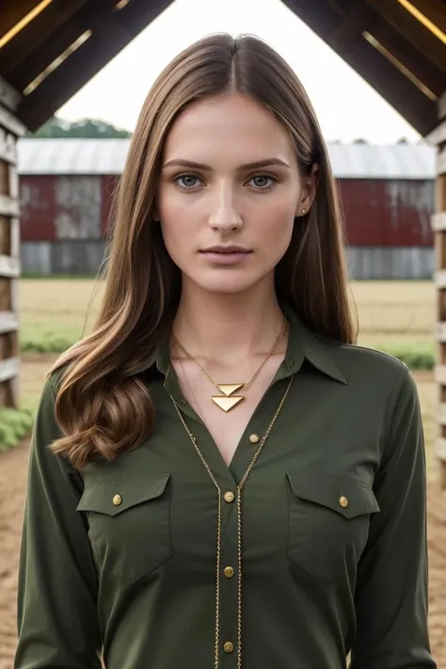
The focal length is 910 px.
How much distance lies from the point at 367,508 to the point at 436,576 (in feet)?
13.5

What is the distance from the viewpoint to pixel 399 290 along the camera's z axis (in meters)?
15.4

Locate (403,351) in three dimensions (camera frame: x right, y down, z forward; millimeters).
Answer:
(2525, 237, 12773)

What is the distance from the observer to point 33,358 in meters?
13.3

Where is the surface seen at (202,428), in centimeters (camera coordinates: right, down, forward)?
(-4, 17, 167)

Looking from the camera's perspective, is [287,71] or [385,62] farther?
[385,62]

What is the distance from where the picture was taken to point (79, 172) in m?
15.1

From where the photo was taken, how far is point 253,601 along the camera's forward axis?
1.60 metres

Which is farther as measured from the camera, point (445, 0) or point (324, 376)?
point (445, 0)

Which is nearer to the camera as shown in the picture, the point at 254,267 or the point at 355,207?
the point at 254,267

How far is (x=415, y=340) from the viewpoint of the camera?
44.7 feet

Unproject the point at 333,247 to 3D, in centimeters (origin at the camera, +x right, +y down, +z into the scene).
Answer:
(23, -18, 192)

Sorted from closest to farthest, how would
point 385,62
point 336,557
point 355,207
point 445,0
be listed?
1. point 336,557
2. point 445,0
3. point 385,62
4. point 355,207

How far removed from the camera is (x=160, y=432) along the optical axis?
5.60 ft

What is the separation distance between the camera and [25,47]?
5.84m

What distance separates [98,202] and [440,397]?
9.66 meters

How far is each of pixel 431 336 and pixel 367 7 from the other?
874cm

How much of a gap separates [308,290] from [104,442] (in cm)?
55

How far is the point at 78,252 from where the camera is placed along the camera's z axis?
15422mm

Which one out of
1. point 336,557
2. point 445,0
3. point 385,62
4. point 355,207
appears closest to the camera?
point 336,557

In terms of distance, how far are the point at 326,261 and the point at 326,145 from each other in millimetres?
249

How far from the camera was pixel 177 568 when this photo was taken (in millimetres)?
1592

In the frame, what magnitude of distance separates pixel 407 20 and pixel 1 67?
102 inches
